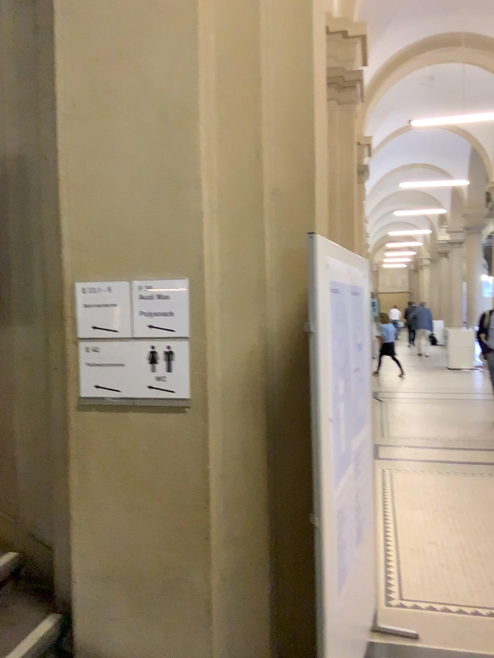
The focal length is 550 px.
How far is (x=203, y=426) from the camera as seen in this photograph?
6.30 ft

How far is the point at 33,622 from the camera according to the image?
7.18ft

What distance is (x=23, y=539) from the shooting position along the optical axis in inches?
98.6

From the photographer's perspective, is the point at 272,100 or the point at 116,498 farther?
the point at 272,100

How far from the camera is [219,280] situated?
1.99 meters

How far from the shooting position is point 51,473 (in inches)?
94.9

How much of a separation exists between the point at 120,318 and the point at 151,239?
1.01 feet

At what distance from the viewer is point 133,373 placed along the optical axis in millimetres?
1969

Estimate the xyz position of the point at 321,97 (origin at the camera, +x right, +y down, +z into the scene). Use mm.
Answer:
(296, -924, 2203)

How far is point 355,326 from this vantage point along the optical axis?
233cm

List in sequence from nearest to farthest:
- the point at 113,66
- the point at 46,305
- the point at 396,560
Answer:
the point at 113,66, the point at 46,305, the point at 396,560

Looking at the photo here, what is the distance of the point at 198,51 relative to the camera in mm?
1882

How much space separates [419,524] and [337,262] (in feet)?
9.60

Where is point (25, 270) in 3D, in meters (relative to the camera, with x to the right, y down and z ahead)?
(-0.99, -0.25, 2.44)

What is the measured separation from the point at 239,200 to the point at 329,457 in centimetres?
97

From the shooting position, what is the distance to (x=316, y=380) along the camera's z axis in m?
1.70

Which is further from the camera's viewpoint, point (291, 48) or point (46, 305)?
point (46, 305)

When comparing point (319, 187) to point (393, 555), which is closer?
point (319, 187)

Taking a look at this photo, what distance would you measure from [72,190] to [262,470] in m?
1.26

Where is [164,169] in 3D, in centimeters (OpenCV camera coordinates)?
(-29, -55, 192)

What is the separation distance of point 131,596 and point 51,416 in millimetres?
816

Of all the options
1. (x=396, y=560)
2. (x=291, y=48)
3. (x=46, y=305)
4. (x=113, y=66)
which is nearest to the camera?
(x=113, y=66)

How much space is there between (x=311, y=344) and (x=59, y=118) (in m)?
1.25
